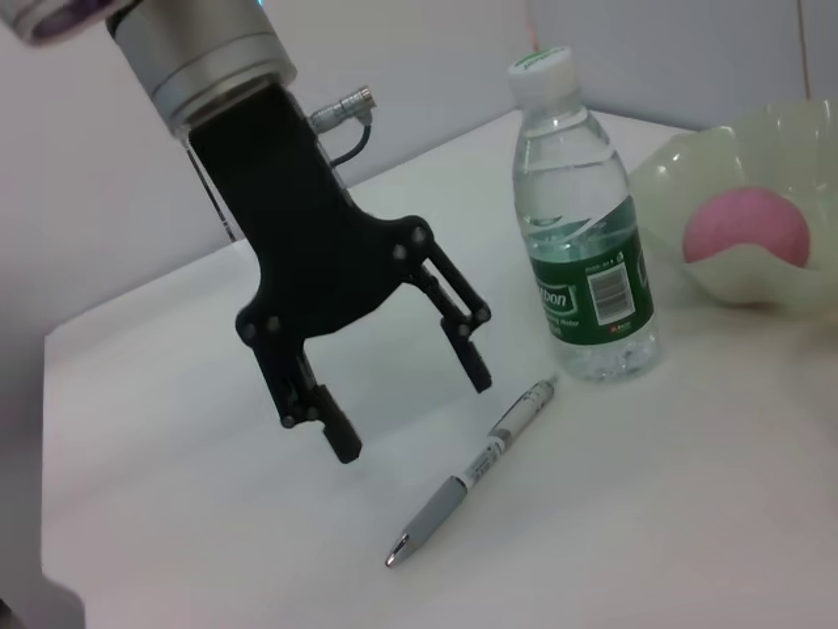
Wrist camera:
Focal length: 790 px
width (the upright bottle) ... 0.059 m
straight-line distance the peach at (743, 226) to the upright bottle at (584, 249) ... 0.104 m
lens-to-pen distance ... 0.411 m
